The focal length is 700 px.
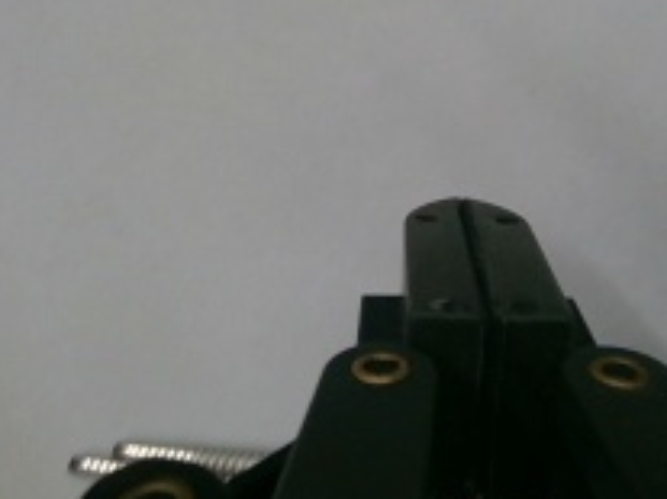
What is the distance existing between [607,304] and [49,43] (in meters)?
0.169

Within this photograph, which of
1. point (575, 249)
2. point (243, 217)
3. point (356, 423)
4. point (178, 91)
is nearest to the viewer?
point (356, 423)

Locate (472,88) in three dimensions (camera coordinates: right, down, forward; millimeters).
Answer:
(33, -39, 165)

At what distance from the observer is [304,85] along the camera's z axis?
177 millimetres

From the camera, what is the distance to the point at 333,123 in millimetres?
170

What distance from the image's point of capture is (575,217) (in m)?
0.146

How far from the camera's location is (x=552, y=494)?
0.238 ft

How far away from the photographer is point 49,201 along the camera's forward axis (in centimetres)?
18.2

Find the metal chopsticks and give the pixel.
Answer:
(175, 458)

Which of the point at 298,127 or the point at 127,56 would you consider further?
the point at 127,56

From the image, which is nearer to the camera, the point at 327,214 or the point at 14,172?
the point at 327,214

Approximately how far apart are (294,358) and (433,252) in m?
0.070

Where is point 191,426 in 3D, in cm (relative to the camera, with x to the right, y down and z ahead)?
(-2.8, 3.6, 14.8)

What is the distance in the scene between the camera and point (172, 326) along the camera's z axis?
0.159 m

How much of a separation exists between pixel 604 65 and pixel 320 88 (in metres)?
0.069

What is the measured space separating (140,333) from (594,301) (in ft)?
0.320

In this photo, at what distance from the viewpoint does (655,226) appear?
0.140 m

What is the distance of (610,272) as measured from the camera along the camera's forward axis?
139 millimetres
